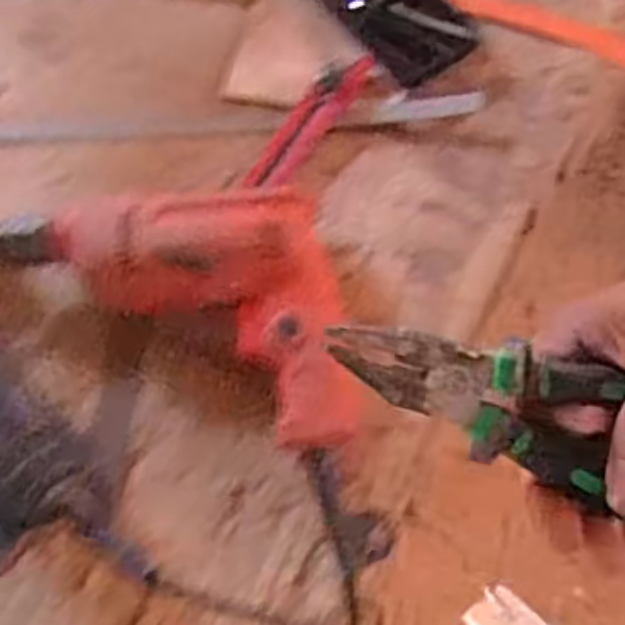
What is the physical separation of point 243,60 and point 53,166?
15.8 centimetres

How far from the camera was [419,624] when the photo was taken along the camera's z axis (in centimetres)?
124.3

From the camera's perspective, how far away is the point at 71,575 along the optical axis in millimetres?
579

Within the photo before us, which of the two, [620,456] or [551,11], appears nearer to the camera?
[620,456]

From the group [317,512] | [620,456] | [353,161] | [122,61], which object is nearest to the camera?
[620,456]

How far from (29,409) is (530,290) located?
97.6 cm

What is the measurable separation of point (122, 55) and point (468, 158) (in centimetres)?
28.1

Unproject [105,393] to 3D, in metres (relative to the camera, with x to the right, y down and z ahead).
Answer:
(-0.125, 0.049, 0.620)

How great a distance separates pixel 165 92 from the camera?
72.9 cm

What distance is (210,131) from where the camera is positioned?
70.9 cm

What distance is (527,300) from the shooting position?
1.447 meters

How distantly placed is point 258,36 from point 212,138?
9.1cm

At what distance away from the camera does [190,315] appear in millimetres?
615

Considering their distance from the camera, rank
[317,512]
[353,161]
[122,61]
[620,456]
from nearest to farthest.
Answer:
[620,456]
[317,512]
[353,161]
[122,61]

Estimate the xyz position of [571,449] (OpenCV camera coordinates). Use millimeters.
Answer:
(98, 52, 360)

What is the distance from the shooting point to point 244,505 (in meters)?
0.592

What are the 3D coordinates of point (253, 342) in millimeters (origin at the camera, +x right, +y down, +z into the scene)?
(-35, 18, 604)

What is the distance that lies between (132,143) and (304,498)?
292mm

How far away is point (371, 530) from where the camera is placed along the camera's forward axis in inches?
22.07

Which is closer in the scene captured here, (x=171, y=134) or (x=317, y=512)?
(x=317, y=512)

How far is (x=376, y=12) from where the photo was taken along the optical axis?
706 mm

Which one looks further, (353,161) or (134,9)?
(134,9)

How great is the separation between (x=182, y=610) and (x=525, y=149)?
0.373m
